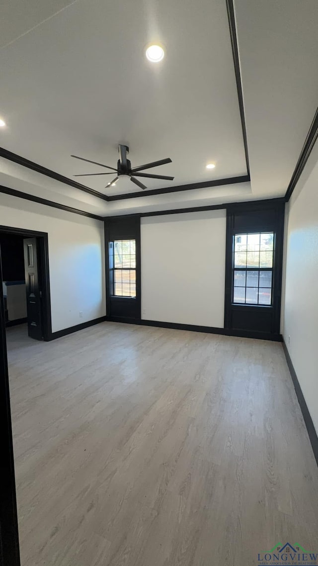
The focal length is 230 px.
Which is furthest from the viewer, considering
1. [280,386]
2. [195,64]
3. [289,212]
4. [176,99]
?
[289,212]

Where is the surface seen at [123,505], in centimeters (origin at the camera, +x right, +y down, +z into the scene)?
(-22, 139, 147)

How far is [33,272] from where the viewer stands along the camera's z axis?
4.65m

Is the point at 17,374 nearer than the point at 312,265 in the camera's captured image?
No

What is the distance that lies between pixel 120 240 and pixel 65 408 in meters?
4.21

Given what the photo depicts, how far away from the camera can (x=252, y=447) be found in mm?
1909

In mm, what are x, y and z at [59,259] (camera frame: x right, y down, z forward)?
(-2036, -482, 4797)

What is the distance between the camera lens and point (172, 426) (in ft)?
7.10

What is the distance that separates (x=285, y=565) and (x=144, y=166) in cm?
336

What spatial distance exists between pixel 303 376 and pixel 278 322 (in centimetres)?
217

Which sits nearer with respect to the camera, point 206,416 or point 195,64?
point 195,64

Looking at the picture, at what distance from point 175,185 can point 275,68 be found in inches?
118

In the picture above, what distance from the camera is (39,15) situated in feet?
4.14

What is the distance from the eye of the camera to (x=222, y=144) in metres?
2.90

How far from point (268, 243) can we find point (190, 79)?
3301 mm

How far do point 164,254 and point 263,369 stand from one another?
3104mm

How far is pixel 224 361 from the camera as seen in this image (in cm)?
358

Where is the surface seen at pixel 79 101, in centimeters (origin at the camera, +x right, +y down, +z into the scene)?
(-72, -163, 211)

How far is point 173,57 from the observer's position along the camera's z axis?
1.68m

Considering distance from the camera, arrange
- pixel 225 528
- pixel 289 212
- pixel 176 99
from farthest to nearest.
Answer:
pixel 289 212
pixel 176 99
pixel 225 528

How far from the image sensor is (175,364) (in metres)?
3.48

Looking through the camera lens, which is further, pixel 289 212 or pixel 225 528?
pixel 289 212

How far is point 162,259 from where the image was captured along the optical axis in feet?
17.7
